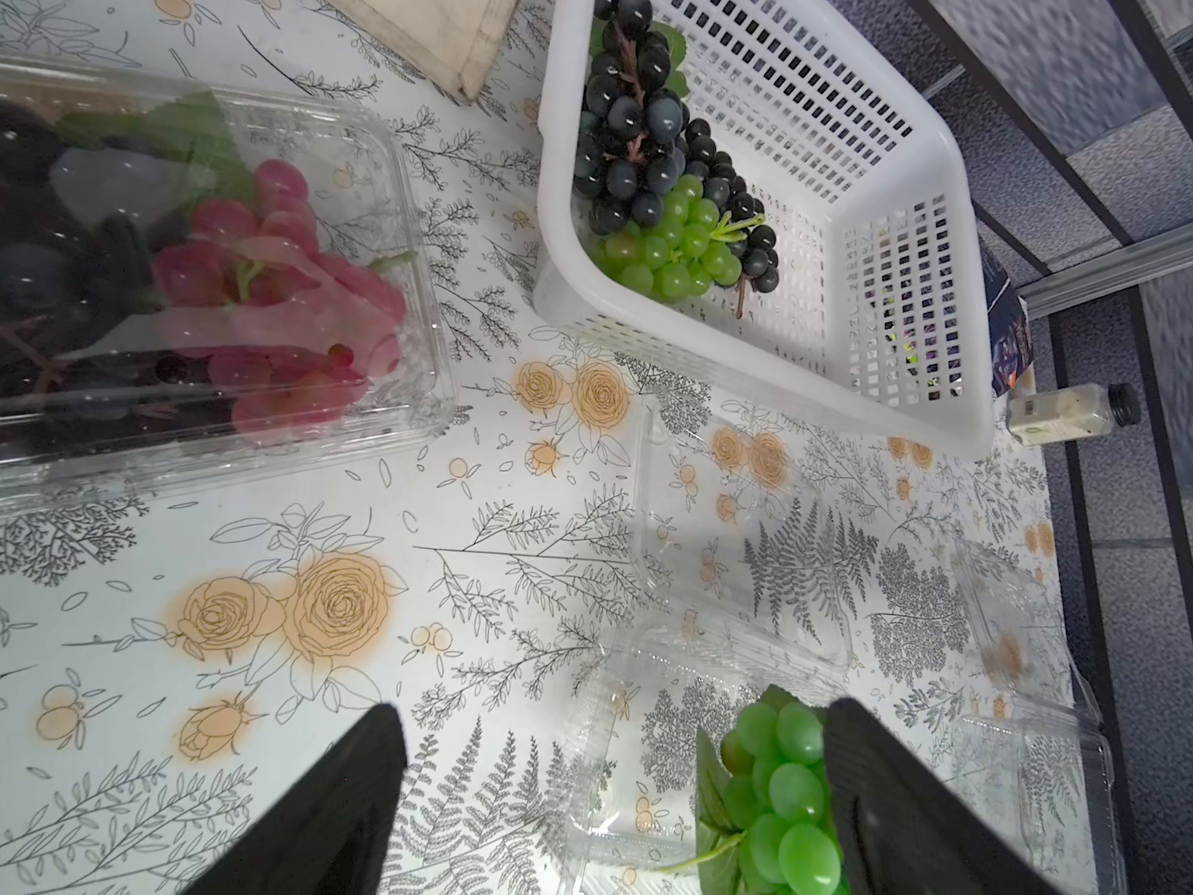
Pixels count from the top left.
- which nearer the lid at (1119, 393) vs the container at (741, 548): The container.
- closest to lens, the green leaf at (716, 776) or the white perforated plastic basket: The green leaf.
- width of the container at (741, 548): 13.3 centimeters.
